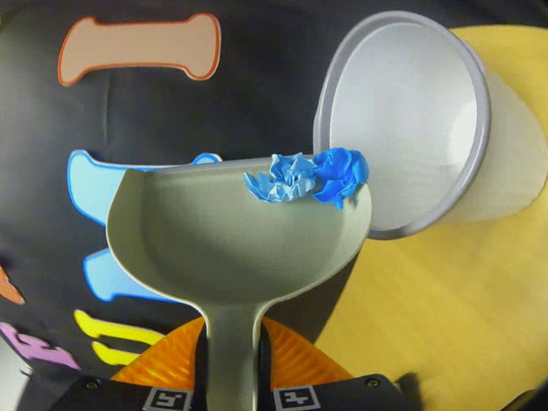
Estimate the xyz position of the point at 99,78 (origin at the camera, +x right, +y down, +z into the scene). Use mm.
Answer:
(-236, -216, 292)

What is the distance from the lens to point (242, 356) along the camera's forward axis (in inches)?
4.14

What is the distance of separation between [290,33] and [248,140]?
0.21 meters

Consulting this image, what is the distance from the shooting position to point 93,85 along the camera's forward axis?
29.2 cm

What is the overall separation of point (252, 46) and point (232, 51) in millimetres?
31

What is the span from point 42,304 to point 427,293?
69.5cm

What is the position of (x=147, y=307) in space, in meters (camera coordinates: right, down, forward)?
(-0.226, 0.212, 0.425)

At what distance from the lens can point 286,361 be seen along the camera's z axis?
0.307ft

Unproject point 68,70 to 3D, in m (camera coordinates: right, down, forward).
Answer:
(-0.286, -0.241, 0.269)

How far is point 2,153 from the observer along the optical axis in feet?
0.87

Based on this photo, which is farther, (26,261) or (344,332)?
(344,332)

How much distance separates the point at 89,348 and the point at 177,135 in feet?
1.82

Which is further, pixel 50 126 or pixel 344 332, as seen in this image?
pixel 344 332

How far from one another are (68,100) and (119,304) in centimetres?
41.0

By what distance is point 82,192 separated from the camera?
1.086 ft

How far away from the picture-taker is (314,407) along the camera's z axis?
60 mm

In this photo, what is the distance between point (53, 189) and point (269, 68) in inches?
15.31

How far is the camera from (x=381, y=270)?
1.413ft

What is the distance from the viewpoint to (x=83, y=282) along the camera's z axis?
37.4cm

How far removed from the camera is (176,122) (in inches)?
13.65
